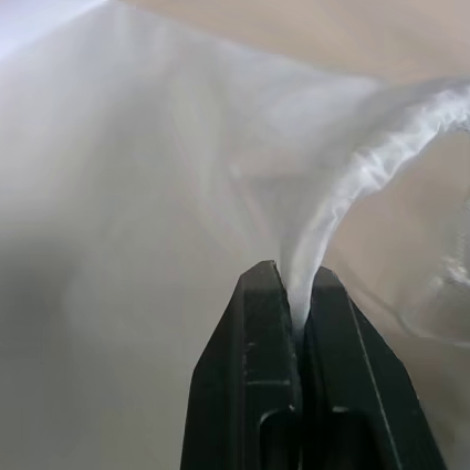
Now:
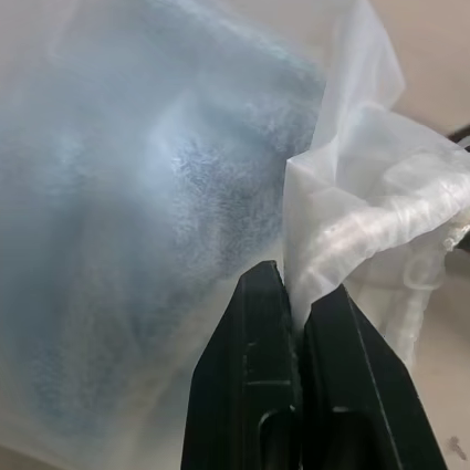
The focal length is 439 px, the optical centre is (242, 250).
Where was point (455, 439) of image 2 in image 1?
hidden
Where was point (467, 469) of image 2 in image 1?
hidden
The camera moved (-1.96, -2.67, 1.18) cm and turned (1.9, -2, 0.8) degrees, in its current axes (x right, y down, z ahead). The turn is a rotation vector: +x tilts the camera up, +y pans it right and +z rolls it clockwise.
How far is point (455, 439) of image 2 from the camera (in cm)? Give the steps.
In image 1: hidden, so can't triangulate
Depth by eye ~ 16.1 cm
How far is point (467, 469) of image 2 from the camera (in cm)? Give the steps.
In image 1: hidden, so can't triangulate
Depth by eye ~ 15.7 cm
